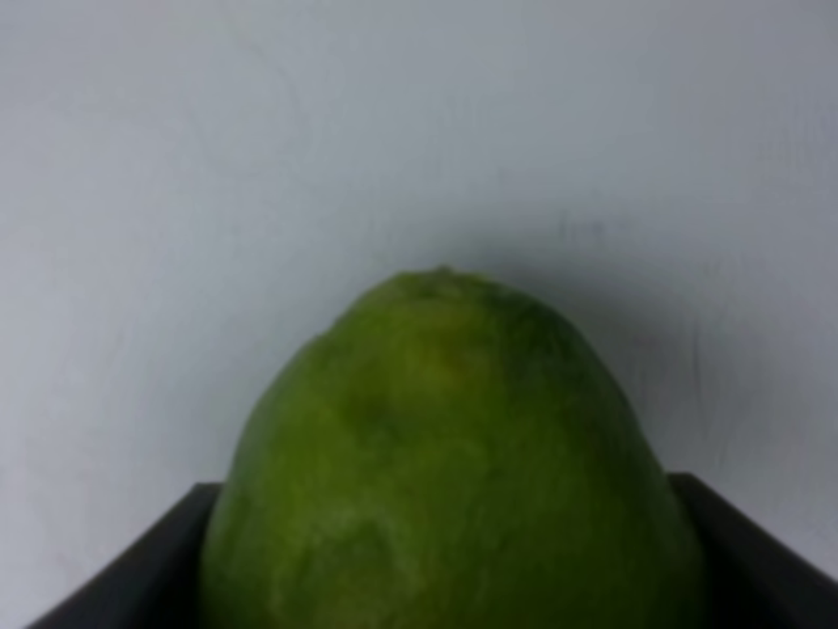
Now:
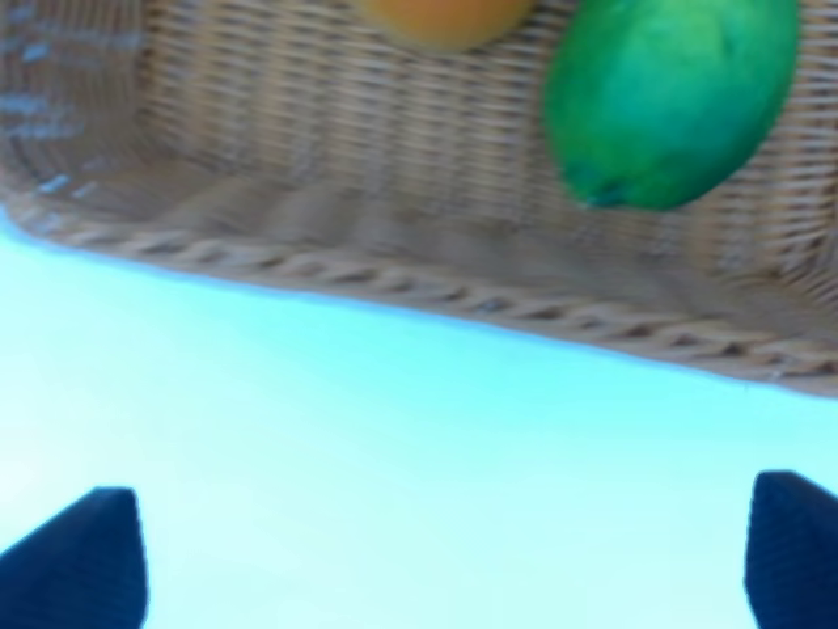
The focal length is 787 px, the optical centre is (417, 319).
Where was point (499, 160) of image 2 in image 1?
out of view
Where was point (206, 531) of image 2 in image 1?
out of view
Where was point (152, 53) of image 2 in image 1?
out of view
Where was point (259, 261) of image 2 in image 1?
out of view
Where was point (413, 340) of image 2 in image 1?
out of view
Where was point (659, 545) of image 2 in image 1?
out of view
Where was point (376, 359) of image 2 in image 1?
out of view
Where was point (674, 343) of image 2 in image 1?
out of view
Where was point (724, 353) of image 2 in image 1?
out of view
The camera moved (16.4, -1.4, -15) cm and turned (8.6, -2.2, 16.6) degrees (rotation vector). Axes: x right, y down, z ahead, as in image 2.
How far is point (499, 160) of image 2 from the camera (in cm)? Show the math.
In image 1: out of view, so can't triangulate
Estimated depth: about 26.6 cm
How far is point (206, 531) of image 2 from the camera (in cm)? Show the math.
In image 1: out of view, so can't triangulate
Estimated depth: about 26.6 cm
